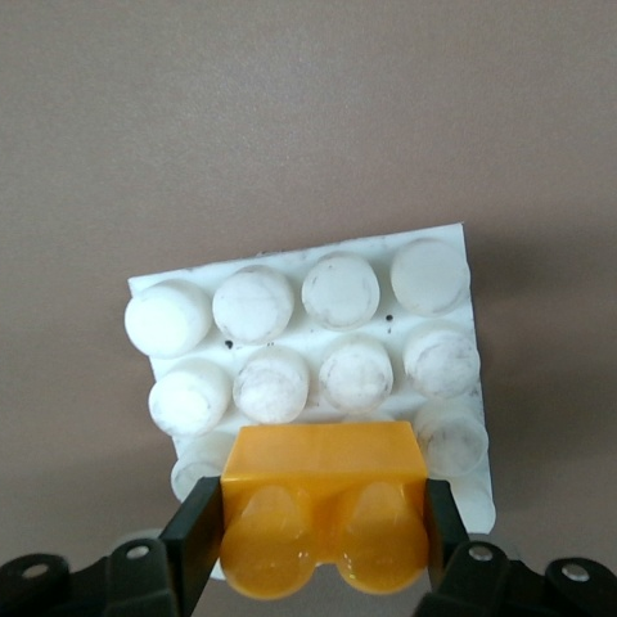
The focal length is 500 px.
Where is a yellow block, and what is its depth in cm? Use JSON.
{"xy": [324, 508], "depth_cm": 14.7}
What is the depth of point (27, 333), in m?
0.20
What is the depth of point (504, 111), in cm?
17.9
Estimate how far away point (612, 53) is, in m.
0.17
